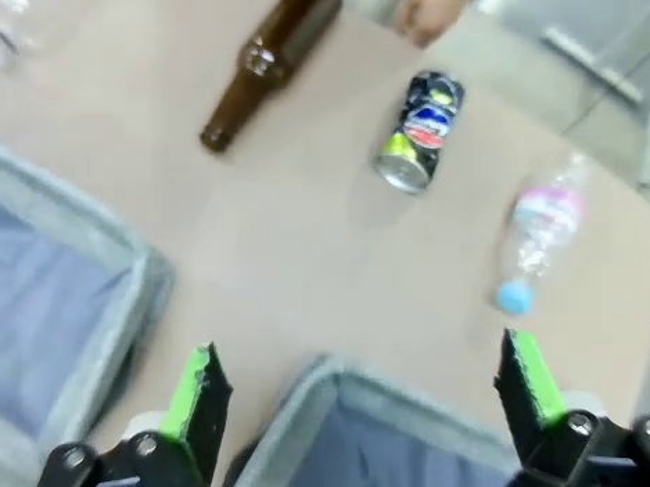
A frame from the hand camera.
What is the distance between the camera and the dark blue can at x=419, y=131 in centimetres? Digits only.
41.6
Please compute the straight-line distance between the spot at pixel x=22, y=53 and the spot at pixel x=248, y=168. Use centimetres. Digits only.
26.3
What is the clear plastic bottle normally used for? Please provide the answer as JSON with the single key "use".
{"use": "holding drinks"}
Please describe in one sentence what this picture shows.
The picture shows a brown bottle, a dark drink can and a clear plastic bottle lying on a light-coloured surface, with grey-blue fabric bins and a pair of black and green gripper fingers in the foreground.
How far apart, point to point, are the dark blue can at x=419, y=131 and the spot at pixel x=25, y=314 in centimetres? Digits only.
36.4
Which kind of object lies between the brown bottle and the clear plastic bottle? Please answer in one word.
Can
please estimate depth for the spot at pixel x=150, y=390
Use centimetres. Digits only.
37.3
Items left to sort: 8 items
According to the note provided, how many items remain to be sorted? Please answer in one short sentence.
There are 8 items left to sort.
